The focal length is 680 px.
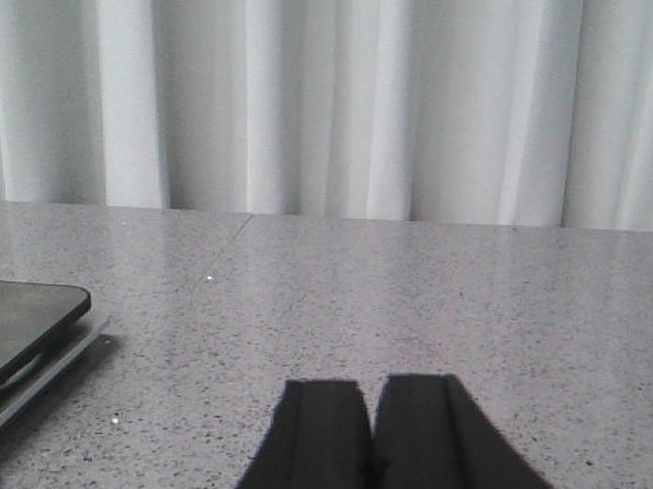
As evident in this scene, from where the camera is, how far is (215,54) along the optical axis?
700 millimetres

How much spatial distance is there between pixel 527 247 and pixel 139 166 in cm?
40.6

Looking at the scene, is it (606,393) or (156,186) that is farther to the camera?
(156,186)

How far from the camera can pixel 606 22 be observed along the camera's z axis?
25.56 inches

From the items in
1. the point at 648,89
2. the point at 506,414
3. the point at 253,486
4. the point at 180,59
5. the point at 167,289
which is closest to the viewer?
the point at 253,486

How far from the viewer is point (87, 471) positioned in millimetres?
298

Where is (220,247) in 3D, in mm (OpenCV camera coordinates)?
(-94, 3, 608)

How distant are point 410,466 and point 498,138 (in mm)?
648

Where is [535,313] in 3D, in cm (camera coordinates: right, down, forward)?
(15.0, 5.0, 47.9)

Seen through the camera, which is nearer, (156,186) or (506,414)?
(506,414)

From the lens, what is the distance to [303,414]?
96 mm

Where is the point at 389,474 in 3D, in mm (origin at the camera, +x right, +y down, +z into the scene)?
(8, 29, 84)

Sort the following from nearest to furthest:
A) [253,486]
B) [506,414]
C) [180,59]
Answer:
[253,486] < [506,414] < [180,59]

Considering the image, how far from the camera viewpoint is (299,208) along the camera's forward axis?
2.413 ft

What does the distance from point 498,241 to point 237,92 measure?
1.002 feet

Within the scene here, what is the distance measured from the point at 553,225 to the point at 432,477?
2.188 feet

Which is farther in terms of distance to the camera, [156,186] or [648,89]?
[156,186]

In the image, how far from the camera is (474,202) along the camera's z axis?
0.719m

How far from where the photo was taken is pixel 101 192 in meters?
0.762

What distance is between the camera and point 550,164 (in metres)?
0.689

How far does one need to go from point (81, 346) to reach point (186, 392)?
0.061m

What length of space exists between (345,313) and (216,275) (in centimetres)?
12.2

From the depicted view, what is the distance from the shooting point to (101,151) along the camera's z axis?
2.455 ft
